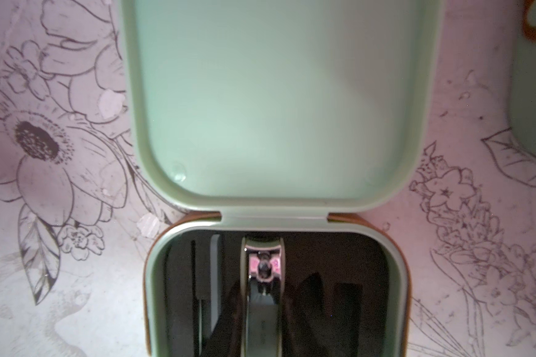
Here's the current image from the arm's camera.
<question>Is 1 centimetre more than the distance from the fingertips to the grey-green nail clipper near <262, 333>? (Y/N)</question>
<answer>N</answer>
